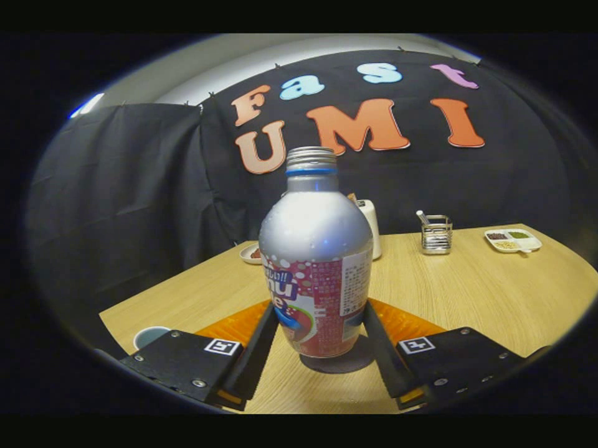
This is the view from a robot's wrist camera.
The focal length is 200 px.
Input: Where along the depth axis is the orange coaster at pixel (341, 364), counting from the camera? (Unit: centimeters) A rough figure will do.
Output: About 19cm.
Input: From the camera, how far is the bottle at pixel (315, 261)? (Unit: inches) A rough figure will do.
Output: About 4in.
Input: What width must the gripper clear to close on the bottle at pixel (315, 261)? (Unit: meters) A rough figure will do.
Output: About 0.06m.
